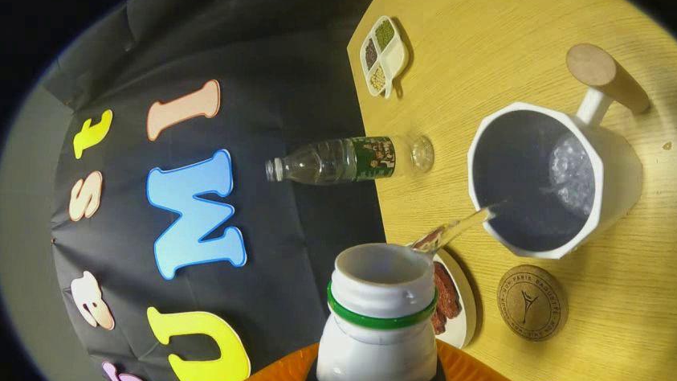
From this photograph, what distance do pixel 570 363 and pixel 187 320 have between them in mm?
819

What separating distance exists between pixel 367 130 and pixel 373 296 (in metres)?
0.606

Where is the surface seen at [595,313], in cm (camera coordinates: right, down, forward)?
(23.6, 11.6, 12.7)

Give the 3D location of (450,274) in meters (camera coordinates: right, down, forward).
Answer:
(0.149, 0.126, 0.313)

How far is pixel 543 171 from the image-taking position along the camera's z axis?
0.517ft

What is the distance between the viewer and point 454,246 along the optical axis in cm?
36.1

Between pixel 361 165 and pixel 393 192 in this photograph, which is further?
pixel 393 192

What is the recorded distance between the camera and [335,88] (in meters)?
0.838

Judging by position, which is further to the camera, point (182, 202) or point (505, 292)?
point (182, 202)

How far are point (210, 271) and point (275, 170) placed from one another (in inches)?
18.65

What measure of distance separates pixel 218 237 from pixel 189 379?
20.12 inches

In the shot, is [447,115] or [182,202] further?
[182,202]

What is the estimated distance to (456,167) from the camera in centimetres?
33.6

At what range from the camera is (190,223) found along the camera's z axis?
0.660m

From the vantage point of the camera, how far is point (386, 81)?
0.473m

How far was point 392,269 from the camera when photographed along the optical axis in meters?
0.098

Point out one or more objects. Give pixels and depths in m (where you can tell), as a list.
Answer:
- round cork coaster [530, 303]: 0.207 m
- clear plastic bottle [348, 161]
- wooden table [646, 323]
- white juice bottle [377, 355]: 0.078 m
- thin clear stream [456, 230]
- small plate [458, 303]

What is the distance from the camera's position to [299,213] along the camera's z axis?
0.695 metres
